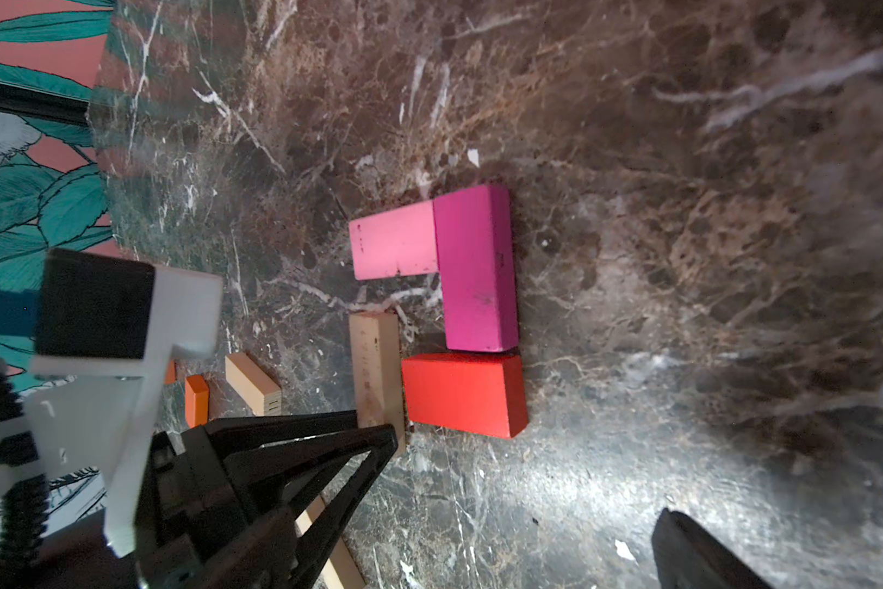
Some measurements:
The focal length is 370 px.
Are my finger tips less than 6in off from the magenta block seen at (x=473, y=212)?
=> yes
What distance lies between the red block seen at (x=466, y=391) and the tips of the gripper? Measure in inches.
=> about 2.6in
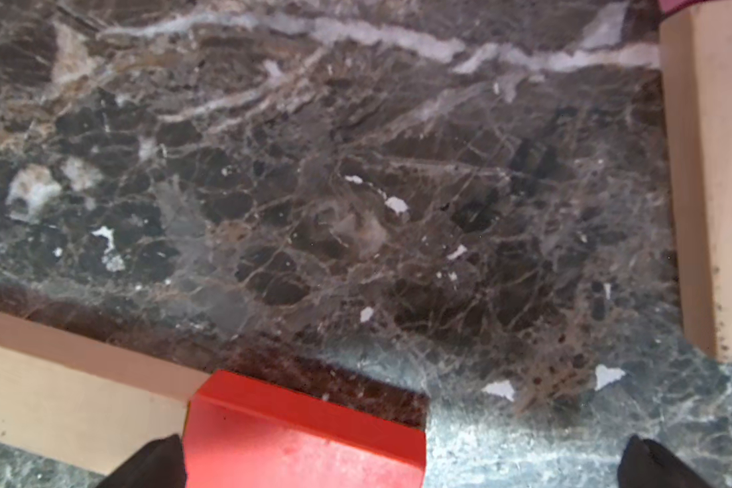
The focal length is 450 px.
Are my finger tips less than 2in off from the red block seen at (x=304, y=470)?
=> yes
